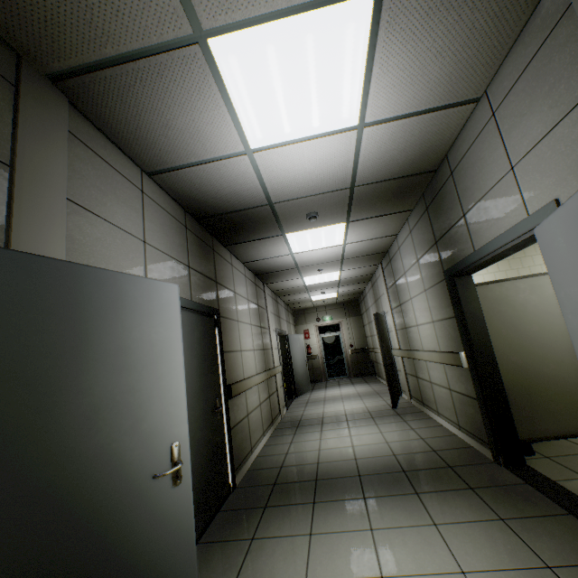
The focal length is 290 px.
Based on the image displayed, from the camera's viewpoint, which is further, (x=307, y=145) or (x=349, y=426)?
(x=349, y=426)

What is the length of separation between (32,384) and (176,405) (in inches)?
30.4

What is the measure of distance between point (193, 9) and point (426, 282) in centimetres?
404

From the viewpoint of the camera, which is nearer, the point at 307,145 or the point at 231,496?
the point at 307,145

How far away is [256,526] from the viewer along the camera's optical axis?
2621 millimetres

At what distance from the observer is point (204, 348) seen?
331 centimetres

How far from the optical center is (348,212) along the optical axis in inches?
163

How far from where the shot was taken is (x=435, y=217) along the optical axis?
3645 millimetres

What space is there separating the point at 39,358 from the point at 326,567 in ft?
7.41

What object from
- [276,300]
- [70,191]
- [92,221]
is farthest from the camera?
[276,300]

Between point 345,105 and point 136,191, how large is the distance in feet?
6.18

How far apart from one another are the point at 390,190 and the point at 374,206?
40cm

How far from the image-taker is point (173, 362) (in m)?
1.80

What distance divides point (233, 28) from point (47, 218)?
4.85ft

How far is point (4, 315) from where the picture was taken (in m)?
1.09

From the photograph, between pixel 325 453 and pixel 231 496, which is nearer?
pixel 231 496

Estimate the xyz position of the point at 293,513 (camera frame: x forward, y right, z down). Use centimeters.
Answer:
(275, 4, 214)

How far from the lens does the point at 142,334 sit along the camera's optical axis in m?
1.63

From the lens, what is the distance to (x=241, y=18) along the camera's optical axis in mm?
1575

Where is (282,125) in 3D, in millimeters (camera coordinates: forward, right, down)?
(2355, -55, -1336)

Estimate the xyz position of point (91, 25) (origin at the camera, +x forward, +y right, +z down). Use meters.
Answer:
(1.51, -1.03, -1.37)

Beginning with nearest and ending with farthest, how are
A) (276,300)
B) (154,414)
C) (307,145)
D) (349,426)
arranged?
(154,414), (307,145), (349,426), (276,300)

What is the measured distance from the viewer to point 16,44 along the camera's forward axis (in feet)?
5.06
